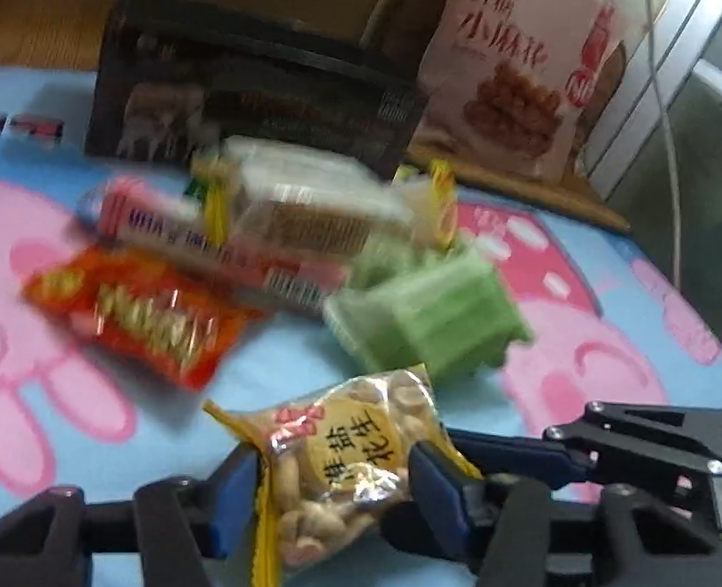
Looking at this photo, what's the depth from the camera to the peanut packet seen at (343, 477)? Around 14.2 centimeters.
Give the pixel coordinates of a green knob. There isn't a green knob in this view.
